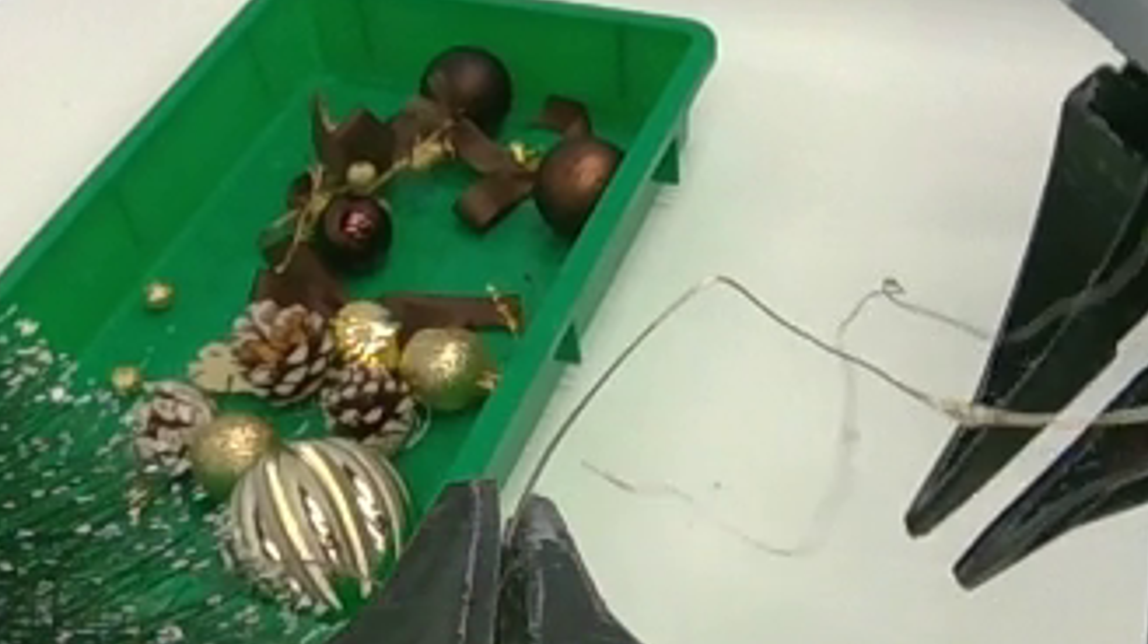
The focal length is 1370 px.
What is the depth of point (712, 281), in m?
0.625
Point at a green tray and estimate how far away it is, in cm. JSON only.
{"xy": [176, 204], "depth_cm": 68.0}
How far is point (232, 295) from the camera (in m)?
0.652
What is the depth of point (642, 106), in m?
0.690
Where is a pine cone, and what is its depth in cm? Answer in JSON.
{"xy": [278, 344], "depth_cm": 58.0}
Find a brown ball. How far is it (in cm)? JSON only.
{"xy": [582, 162], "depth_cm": 62.8}
